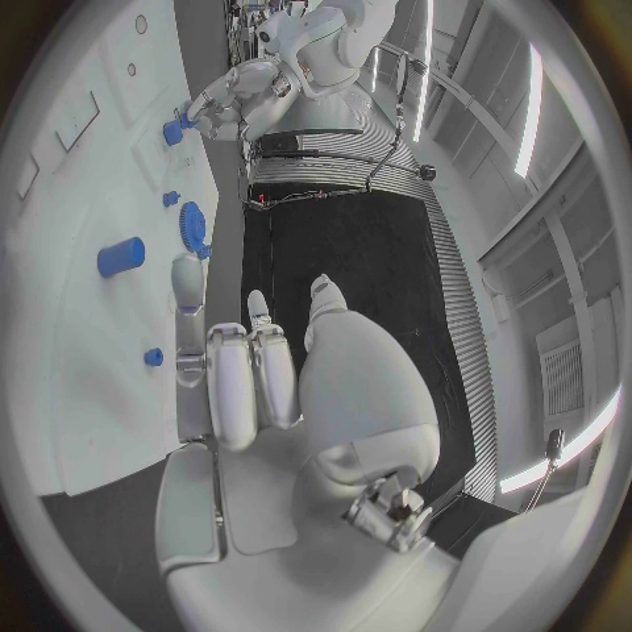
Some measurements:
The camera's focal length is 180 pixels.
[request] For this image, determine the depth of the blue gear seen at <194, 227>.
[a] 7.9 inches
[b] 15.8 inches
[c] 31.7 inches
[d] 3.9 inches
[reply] a
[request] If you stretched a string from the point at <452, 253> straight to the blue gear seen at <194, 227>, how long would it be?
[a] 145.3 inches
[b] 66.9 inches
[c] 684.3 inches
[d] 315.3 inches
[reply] b
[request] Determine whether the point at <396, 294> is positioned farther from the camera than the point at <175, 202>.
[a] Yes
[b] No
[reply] a
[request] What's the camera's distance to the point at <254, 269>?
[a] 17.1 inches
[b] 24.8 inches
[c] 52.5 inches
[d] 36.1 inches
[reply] d
